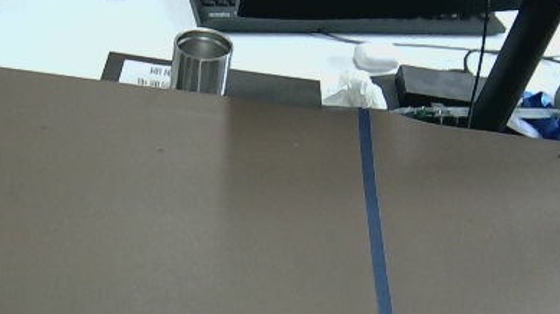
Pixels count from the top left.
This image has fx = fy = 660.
**How far into the scene is the cup, counting from the camera? Round it.**
Measured from the camera, the cup is 63 cm away.

**How far should the jaws open to grab the cup? Round it.**
The width across the cup works out to 5 cm.

